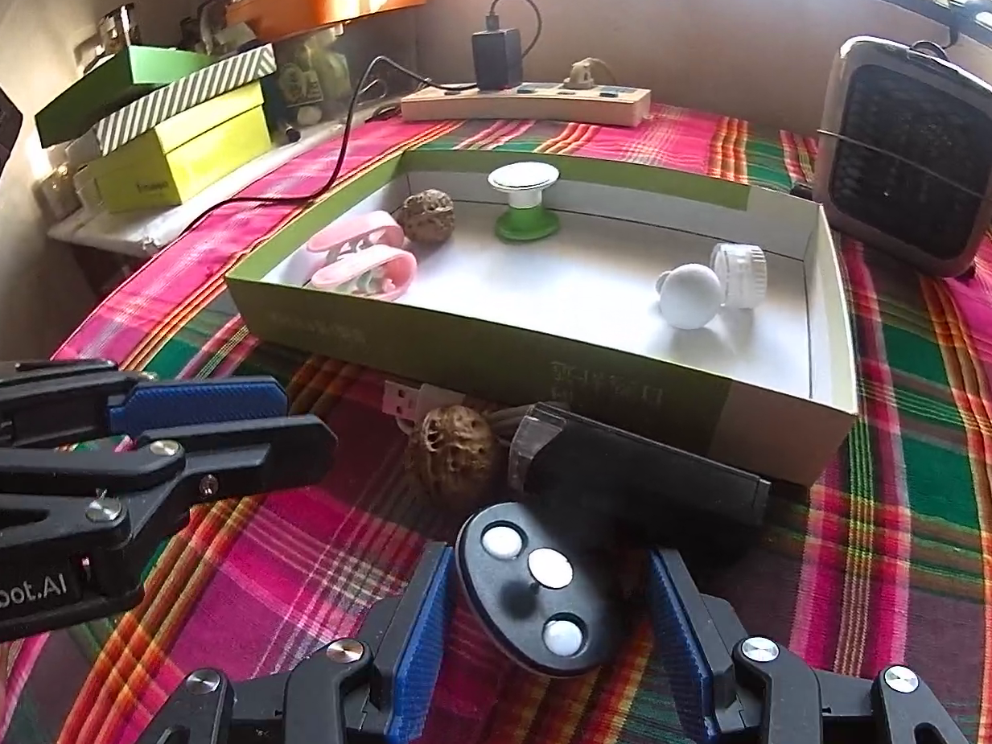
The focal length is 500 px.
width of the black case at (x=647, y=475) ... 2.4 cm
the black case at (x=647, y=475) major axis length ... 6.5 cm
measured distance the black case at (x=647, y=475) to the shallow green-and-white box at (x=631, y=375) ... 3.1 cm
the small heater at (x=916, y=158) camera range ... 18.3 cm
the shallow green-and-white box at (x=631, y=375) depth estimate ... 13.4 cm
